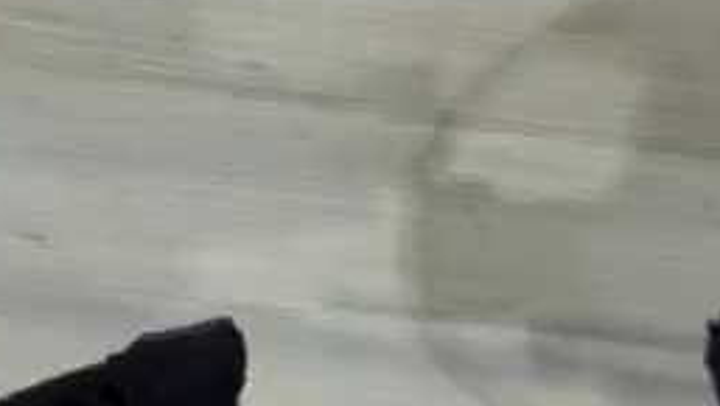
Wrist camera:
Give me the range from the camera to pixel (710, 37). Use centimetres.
Approximately 43.5 centimetres.
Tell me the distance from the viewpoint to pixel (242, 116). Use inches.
Approximately 18.3 inches.
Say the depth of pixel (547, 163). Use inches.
Approximately 17.7 inches.
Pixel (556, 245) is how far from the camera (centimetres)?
Approximately 45.4 centimetres.
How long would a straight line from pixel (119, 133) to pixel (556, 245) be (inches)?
Approximately 7.9 inches.
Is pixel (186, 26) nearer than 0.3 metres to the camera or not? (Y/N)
N.
